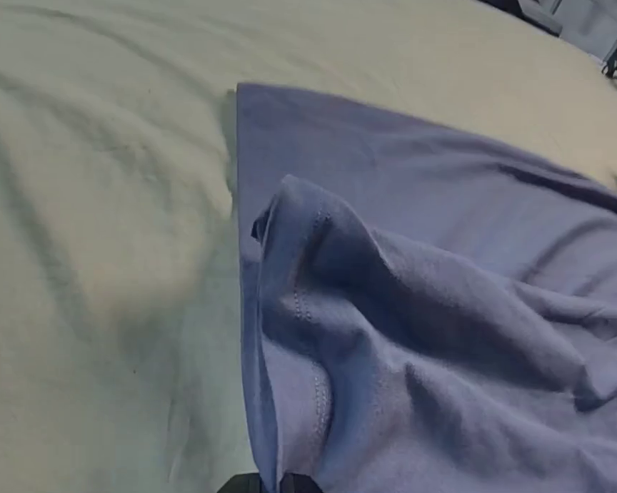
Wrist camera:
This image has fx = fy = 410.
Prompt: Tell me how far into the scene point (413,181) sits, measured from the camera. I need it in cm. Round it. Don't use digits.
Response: Twenty-eight centimetres.

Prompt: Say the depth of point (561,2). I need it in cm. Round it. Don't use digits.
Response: Two hundred fifty-six centimetres.

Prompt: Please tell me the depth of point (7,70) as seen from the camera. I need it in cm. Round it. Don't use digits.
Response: Twenty-seven centimetres.

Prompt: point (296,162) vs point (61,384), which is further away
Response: Point (296,162).

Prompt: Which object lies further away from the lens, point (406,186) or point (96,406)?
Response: Point (406,186).

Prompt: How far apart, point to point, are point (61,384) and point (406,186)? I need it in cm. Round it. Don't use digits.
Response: Twenty-four centimetres.

